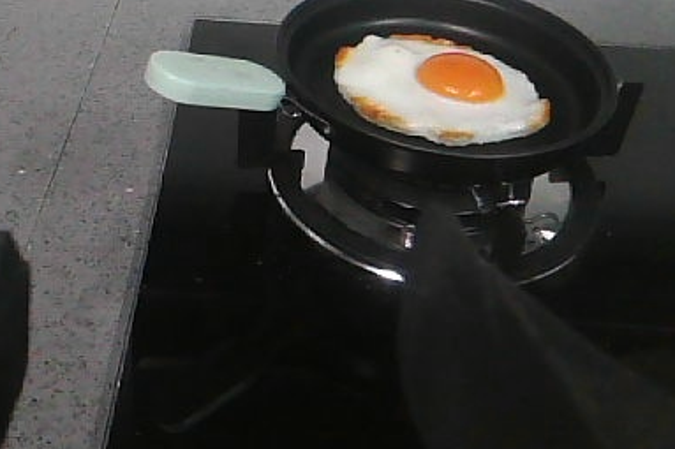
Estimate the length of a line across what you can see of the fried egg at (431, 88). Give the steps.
Real size ≈ 10.8 cm
Edge pixels: (334, 62), (547, 120)
Apparent size = sqrt((547 - 334)^2 + (120 - 62)^2) = 221 px
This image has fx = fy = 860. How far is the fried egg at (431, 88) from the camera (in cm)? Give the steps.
Distance = focal length * real size / apparent size = 860 * 10.8 / 221 = 42.0 cm
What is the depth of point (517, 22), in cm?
47.3
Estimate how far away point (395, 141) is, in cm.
36.9
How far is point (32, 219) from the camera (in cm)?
45.2
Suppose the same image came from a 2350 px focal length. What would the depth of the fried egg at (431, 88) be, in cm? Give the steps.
Distance = focal length * real size / apparent size = 2350 * 10.8 / 221 = 114.8 cm
